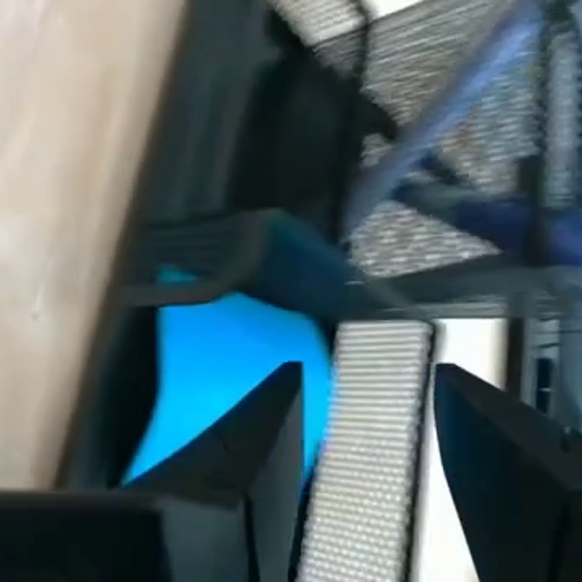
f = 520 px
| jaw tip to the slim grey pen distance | 10.9 centimeters |
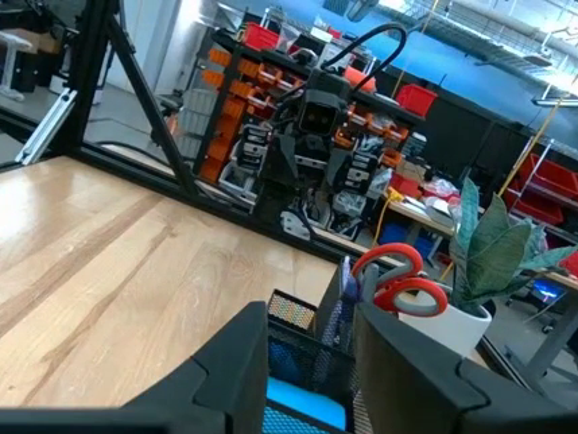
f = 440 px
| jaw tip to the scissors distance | 24.7 centimeters |
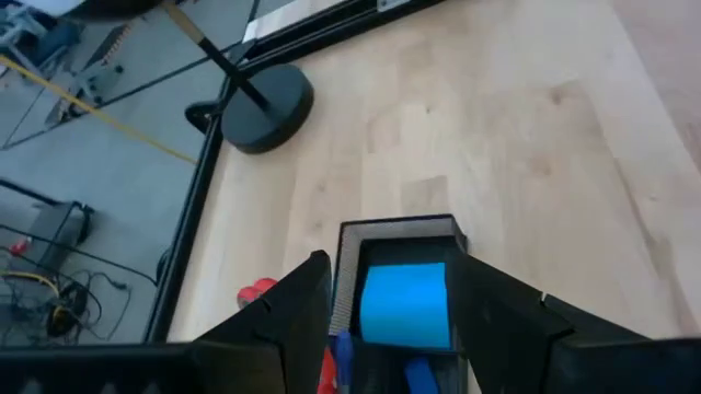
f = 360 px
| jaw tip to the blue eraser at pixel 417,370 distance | 21.6 centimeters |
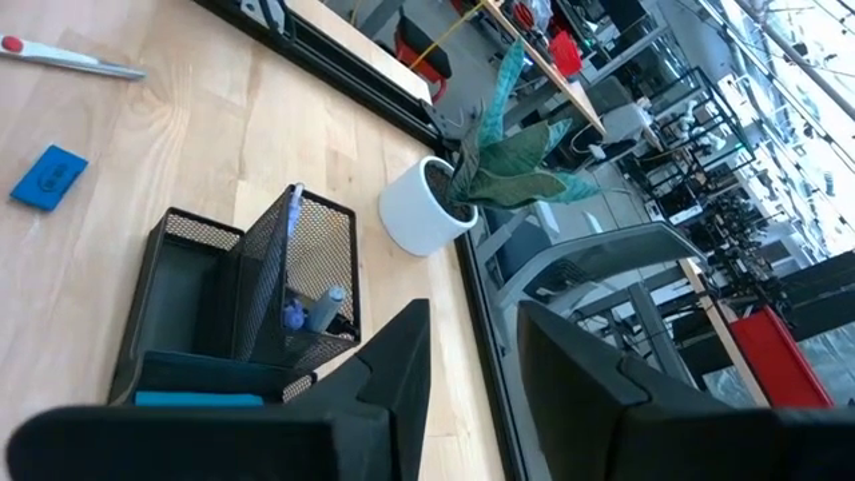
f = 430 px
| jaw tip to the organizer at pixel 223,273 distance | 25.6 centimeters |
